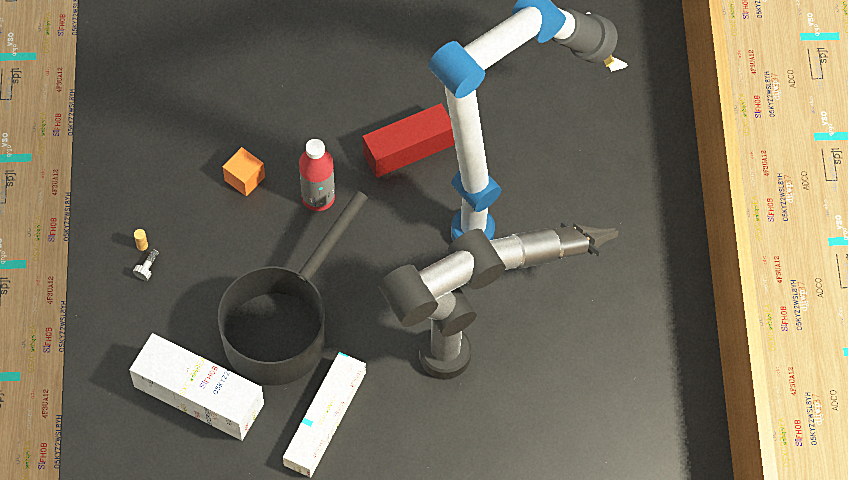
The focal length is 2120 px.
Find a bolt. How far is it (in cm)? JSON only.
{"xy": [143, 269], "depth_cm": 347.3}
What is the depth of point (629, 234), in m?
3.55
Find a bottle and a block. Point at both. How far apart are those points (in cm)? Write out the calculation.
Bottle: pixel (317, 176), depth ≈ 344.8 cm
Block: pixel (244, 171), depth ≈ 353.3 cm
Offset across the image ≈ 12.6 cm
Depth offset = 353.3 - 344.8 = 8.5 cm
Distance = √(offset across the image² + depth offset²) = √(12.6² + 8.5²) = 15.2 cm
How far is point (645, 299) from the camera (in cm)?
349.3
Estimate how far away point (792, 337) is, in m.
4.44
